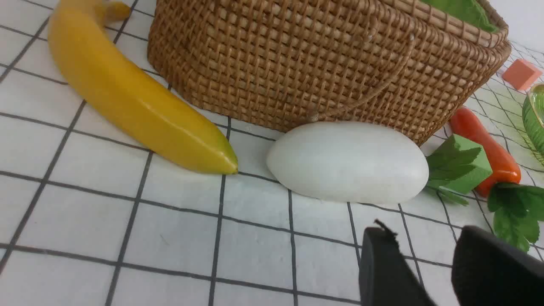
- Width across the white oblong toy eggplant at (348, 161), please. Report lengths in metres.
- 0.06 m
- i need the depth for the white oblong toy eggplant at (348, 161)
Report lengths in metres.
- 0.26 m
